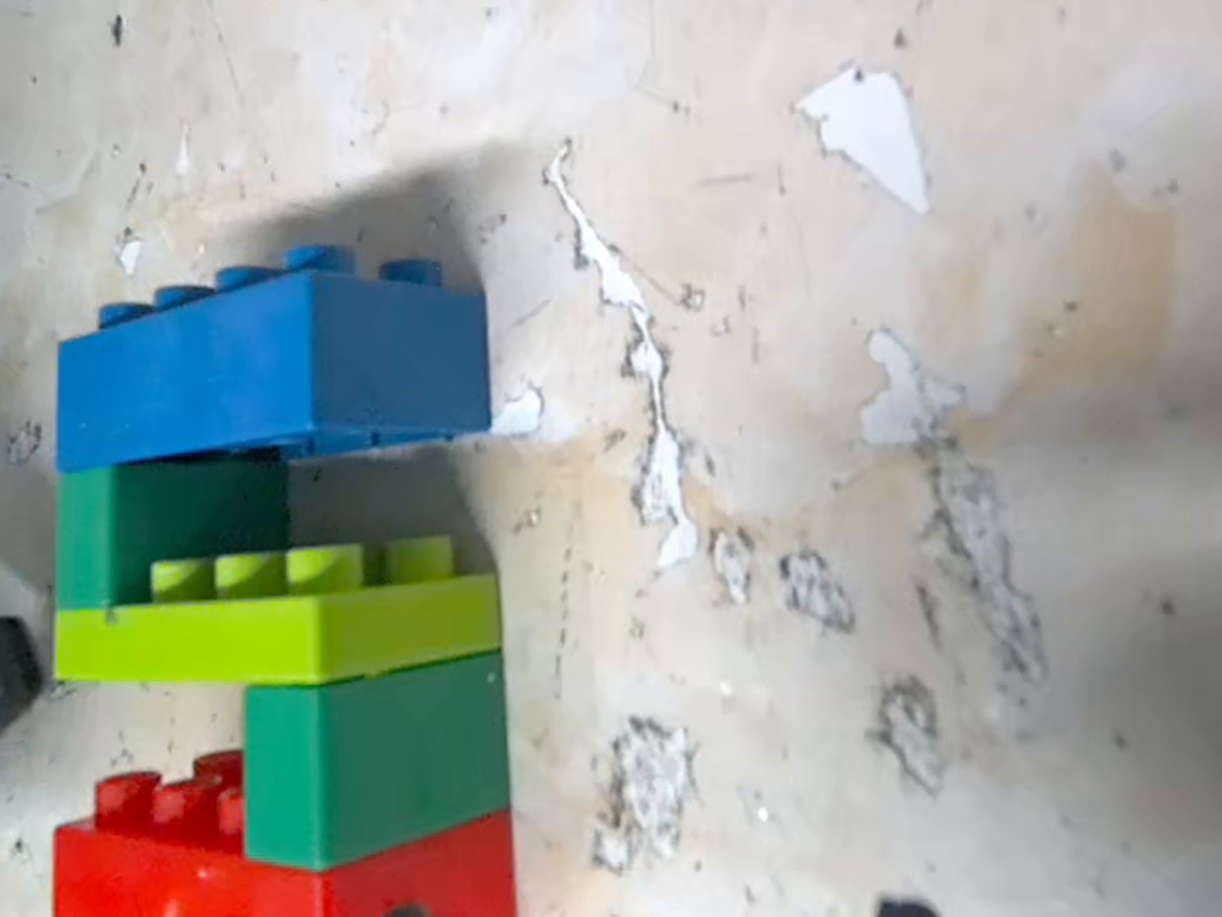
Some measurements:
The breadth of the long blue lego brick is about 2.1 centimeters.
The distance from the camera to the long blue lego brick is 14.6 centimeters.
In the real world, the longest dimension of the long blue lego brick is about 6.4 centimeters.
